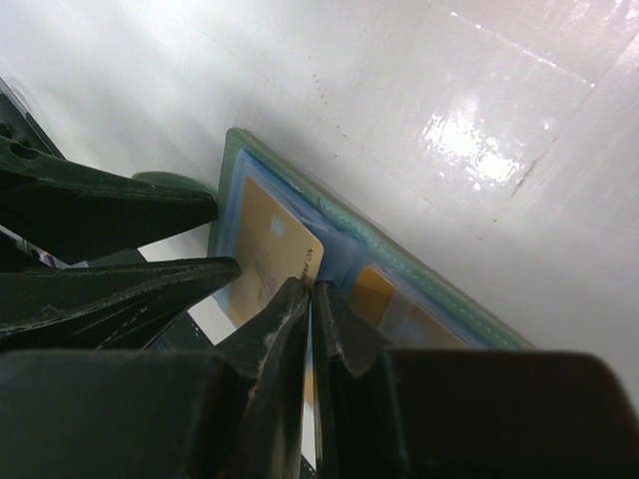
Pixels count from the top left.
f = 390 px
1. Which of the VIP card seen at (269, 239) and the spot at pixel (161, 352) is at the front, depth-wise?
spot at pixel (161, 352)
2. Please report the distance between the lens and the spot at pixel (304, 24). In mm, please. Leave out the unit.
138
3. whether the spot at pixel (177, 173) is farther from the viewer than the spot at pixel (498, 295)
yep
4. More than 86mm between the camera and the spot at pixel (408, 345)?
yep
5. I want to know how far the spot at pixel (569, 243) is from the camera. In mm, please. Leave out the unit.
103
6. How far does the spot at pixel (619, 316) lie from the point of view of this shot? In mm, please. Leave out the unit.
100
